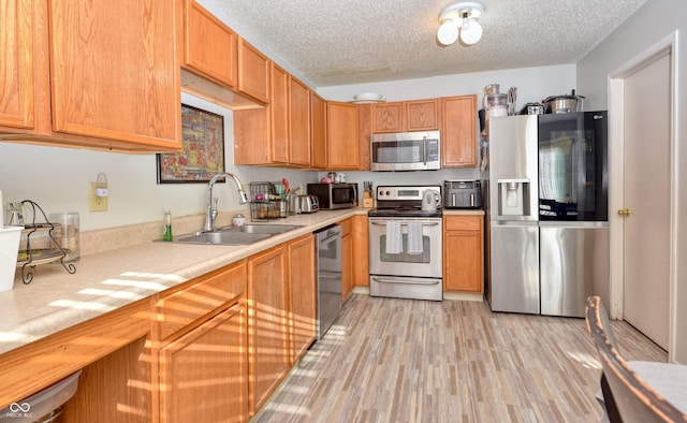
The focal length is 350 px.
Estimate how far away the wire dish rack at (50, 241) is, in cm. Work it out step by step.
Edge pixels: (28, 199), (28, 284)
Physical span ≈ 25.7 cm
Span in pixels = 284 - 199 = 85 px
Depth = focal length * physical span / span in pixels = 350 * 25.7 / 85 = 105.8 cm
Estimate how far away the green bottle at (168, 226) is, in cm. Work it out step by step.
Edge pixels: (167, 210), (167, 241)
Physical span ≈ 16.2 cm
Span in pixels = 241 - 210 = 31 px
Depth = focal length * physical span / span in pixels = 350 * 16.2 / 31 = 182.9 cm
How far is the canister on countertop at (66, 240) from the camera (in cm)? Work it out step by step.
Edge pixels: (67, 212), (68, 262)
Physical span ≈ 17.2 cm
Span in pixels = sqrt((68 - 67)^2 + (262 - 212)^2) = 50 px
Depth = focal length * physical span / span in pixels = 350 * 17.2 / 50 = 120.4 cm
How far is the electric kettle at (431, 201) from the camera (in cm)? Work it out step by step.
Edge pixels: (430, 189), (430, 211)
Physical span ≈ 23.6 cm
Span in pixels = 211 - 189 = 22 px
Depth = focal length * physical span / span in pixels = 350 * 23.6 / 22 = 375.5 cm
